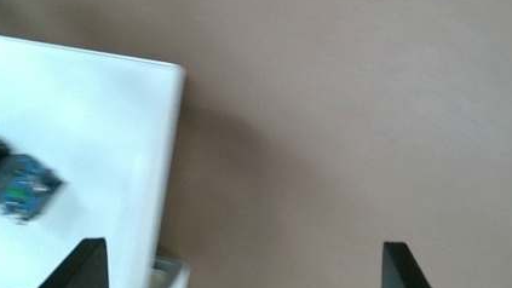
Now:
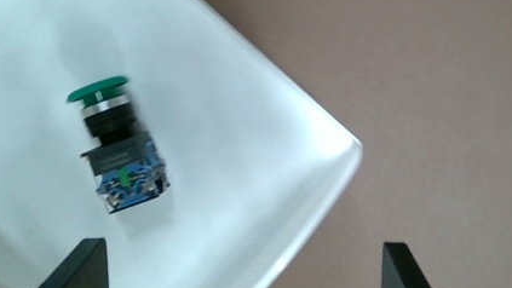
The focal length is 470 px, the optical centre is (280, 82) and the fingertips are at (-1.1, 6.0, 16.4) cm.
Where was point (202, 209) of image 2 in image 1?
[103, 184]
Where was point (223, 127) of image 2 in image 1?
[84, 120]
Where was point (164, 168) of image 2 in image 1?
[50, 172]
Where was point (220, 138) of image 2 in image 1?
[82, 126]
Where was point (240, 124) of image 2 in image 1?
[98, 109]
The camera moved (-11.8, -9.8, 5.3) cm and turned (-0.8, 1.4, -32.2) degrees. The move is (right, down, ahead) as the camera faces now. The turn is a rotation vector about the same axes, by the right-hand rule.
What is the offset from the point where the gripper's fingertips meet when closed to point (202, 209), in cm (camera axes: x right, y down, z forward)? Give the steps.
In image 1: (103, 184)
Lens distortion: small
With the camera's turn undone = (103, 184) rotated by (0.8, -1.4, 32.2) degrees = (65, 65)
Parallax in y = 65 - 209 = -144 px
Pixels from centre = 65 - 82 = -17 px
Depth = (focal length × move down - pixels from centre × move ahead) / parallax = (470 × (-9.8) - (-17) × 5.3) / (-144) = (-4606 - (-90.1)) / (-144) = -4515.9 / (-144) = 31.4 cm
Right of the camera = (x - centre x) × depth / focal length = (202 - 280) × 31.4 / 470 = -5.2 cm
Down from the camera = (y - centre y) × depth / focal length = (209 - 82) × 31.4 / 470 = 8.5 cm
From the fingertips = (right, down, depth) - fingertips = (-5.2, 8.5, 31.4) - (-1.1, 6.0, 16.4) = (-4.1, 2.5, 15.0) cm
Would the fingertips close on that exact spot? no
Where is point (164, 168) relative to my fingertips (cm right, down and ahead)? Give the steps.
In image 1: (50, 172)
Lens distortion: small
With the camera's turn undone = (50, 172) rotated by (0.8, -1.4, 32.2) degrees = (25, 26)
Parallax in y = 26 - 168 = -142 px
Pixels from centre = 26 - 82 = -56 px
Depth = (focal length × move down - pixels from centre × move ahead) / parallax = (470 × (-9.8) - (-56) × 5.3) / (-142) = (-4606 - (-296.8)) / (-142) = -4309.2 / (-142) = 30.3 cm
Right of the camera = (x - centre x) × depth / focal length = (164 - 280) × 30.3 / 470 = -7.5 cm
Down from the camera = (y - centre y) × depth / focal length = (168 - 82) × 30.3 / 470 = 5.5 cm
From the fingertips = (right, down, depth) - fingertips = (-7.5, 5.5, 30.3) - (-1.1, 6.0, 16.4) = (-6.4, -0.5, 13.9) cm
Would the fingertips close on that exact spot? no
